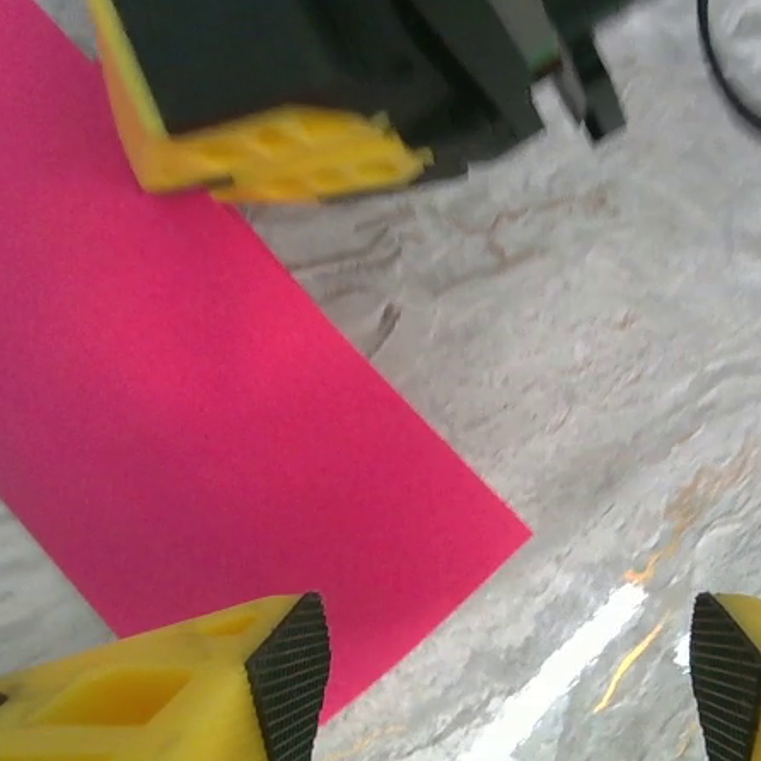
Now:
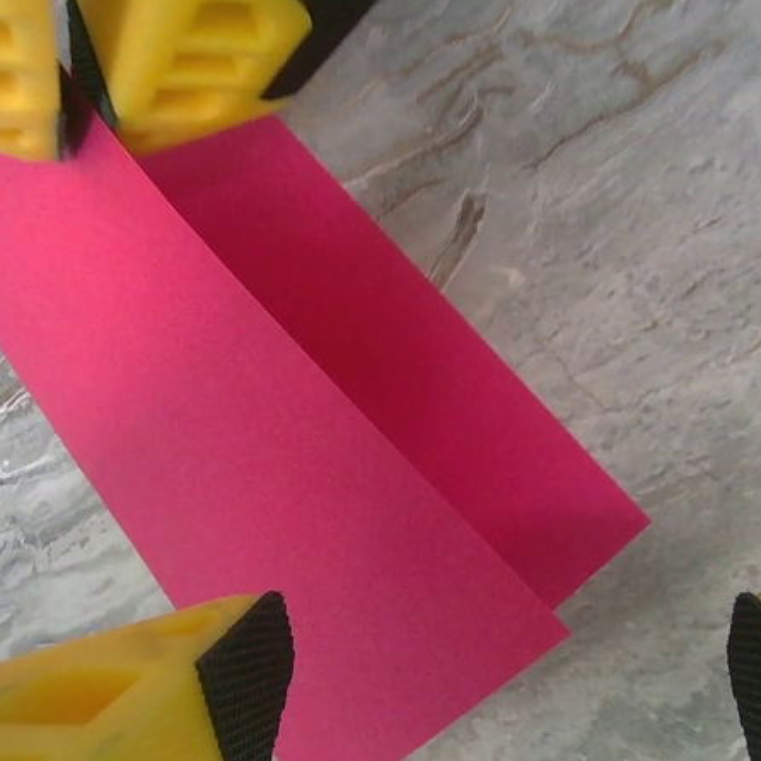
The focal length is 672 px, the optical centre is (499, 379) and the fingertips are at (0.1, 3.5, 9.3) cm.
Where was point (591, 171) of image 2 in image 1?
[470, 305]
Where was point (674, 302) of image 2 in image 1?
[516, 394]
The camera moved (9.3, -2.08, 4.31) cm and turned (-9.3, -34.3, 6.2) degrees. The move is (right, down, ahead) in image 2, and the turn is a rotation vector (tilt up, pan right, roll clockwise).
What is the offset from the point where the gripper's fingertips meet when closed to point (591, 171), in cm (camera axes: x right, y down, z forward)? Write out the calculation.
In image 1: (470, 305)
Lens distortion: small
With the camera's turn undone = (470, 305) rotated by (9.3, 34.3, -6.2) degrees = (906, 144)
Shift in x = 906 - 591 = 315 px
Pixels from centre = 906 - 499 = 407 px
Depth = (focal length * move right - pixels from centre * move ahead) / shift = (672 * 9.3 - 407 * 4.31) / 315 = (6249.6 - 1754.17) / 315 = 4495.43 / 315 = 14.3 cm
Right of the camera = (x - centre x) * depth / focal length = (591 - 499) * 14.3 / 672 = 2.0 cm
Down from the camera = (y - centre y) * depth / focal length = (171 - 379) * 14.3 / 672 = -4.4 cm
Offset = (right, down, depth) - fingertips = (2.0, -4.4, 14.3) - (0.1, 3.5, 9.3) = (1.9, -7.9, 5.0) cm
Between the fingers? no
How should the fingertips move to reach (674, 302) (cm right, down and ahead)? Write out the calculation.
In image 1: (516, 394)
Lens distortion: small
With the camera's turn undone = (516, 394) rotated by (9.3, 34.3, -6.2) degrees = (981, 243)
Shift in x = 981 - 674 = 307 px
Pixels from centre = 981 - 499 = 482 px
Depth = (focal length * move right - pixels from centre * move ahead) / shift = (672 * 9.3 - 482 * 4.31) / 307 = (6249.6 - 2077.42) / 307 = 4172.18 / 307 = 13.6 cm
Right of the camera = (x - centre x) * depth / focal length = (674 - 499) * 13.6 / 672 = 3.5 cm
Down from the camera = (y - centre y) * depth / focal length = (302 - 379) * 13.6 / 672 = -1.6 cm
Offset = (right, down, depth) - fingertips = (3.5, -1.6, 13.6) - (0.1, 3.5, 9.3) = (3.4, -5.1, 4.3) cm
Between the fingers? no
